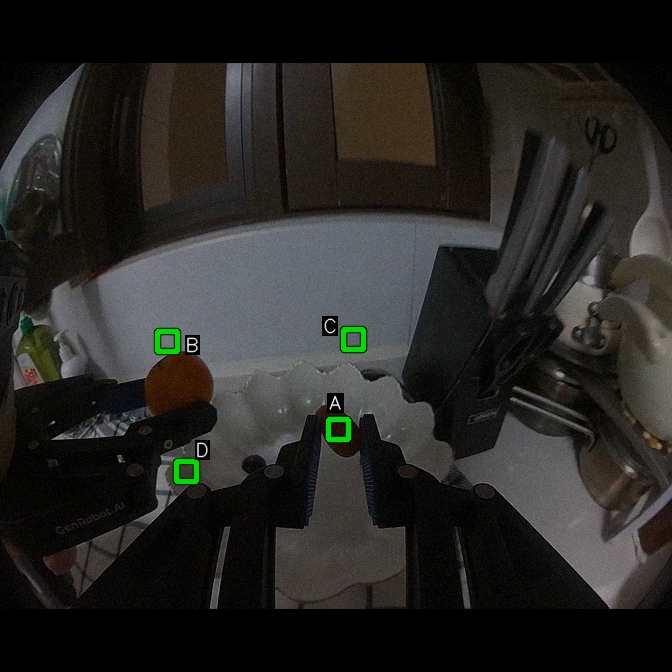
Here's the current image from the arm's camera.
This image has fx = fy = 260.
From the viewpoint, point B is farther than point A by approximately 234 mm.
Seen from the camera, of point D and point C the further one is point C.
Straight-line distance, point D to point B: 225 mm.
